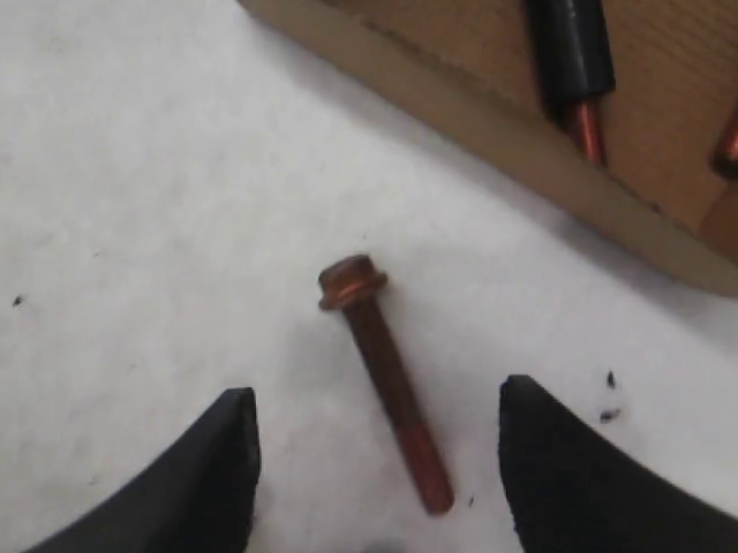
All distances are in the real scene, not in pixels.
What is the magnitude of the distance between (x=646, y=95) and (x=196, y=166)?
0.133m

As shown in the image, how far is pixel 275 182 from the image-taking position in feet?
0.536

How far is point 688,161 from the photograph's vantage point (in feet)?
0.554

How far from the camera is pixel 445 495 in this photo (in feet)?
0.537

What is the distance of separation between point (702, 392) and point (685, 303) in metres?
0.028

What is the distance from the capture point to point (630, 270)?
17.0 cm

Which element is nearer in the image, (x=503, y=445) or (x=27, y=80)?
(x=503, y=445)

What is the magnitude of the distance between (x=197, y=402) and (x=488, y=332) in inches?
3.47

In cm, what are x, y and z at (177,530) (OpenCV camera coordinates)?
(-2.6, 3.8, 7.7)

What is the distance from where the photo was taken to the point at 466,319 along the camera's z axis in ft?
0.552

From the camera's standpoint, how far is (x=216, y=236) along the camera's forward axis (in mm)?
163

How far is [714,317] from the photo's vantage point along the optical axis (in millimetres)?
172

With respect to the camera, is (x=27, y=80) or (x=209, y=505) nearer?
(x=209, y=505)

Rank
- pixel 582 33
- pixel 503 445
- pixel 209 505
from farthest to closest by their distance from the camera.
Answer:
pixel 582 33 > pixel 503 445 > pixel 209 505

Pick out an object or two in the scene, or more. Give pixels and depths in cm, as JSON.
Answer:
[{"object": "copper bolt", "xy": [385, 380], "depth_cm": 15.9}]

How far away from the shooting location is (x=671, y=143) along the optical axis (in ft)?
0.553

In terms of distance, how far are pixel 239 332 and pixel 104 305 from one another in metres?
0.039

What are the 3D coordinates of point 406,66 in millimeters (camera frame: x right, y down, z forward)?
(8, -40, 123)
